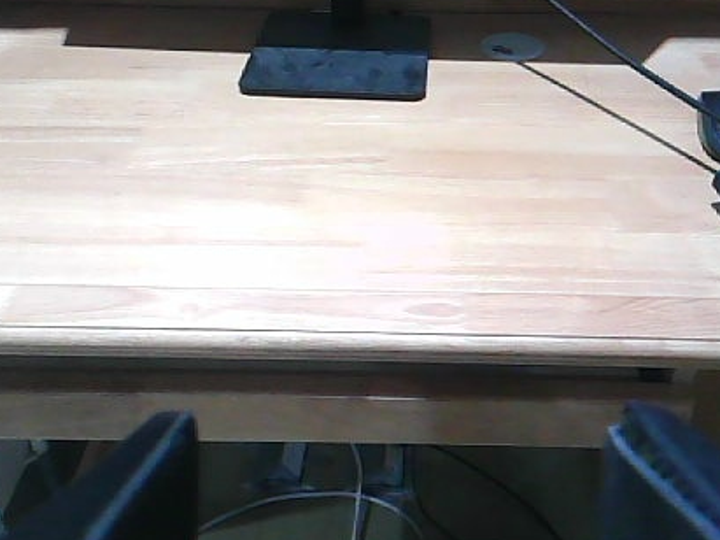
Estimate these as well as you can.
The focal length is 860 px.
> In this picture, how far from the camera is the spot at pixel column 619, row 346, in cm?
53.5 cm
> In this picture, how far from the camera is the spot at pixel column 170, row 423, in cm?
11.6 cm
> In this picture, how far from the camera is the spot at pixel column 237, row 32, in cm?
90.5 cm
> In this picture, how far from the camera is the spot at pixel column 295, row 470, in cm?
139.0 cm
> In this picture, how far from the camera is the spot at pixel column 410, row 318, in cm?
55.7 cm
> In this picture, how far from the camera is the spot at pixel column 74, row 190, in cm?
67.7 cm
